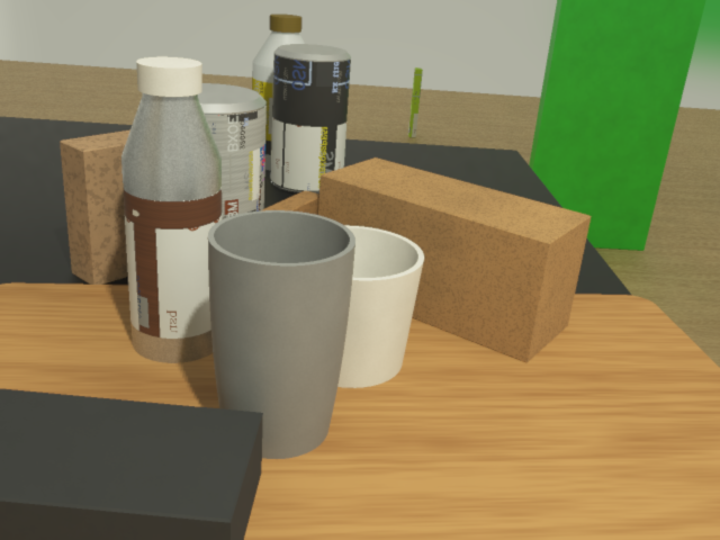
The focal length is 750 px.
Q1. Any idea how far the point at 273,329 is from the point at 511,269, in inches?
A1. 6.5 inches

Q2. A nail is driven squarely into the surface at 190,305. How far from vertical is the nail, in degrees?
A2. 90°

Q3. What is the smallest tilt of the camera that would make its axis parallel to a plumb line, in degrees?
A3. 66°

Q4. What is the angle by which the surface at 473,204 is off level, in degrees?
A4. 0°

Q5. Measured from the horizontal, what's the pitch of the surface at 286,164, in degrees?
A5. 90°

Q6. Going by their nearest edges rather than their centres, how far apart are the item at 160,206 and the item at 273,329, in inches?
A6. 1.6 inches

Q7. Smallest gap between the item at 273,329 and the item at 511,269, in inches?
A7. 4.2 inches

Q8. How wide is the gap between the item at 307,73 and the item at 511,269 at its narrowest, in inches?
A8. 5.4 inches

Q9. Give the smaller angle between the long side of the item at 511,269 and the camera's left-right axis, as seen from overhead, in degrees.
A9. 36°

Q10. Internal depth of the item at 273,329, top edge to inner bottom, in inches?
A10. 3.7 inches

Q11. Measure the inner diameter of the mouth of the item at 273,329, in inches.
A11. 2.2 inches

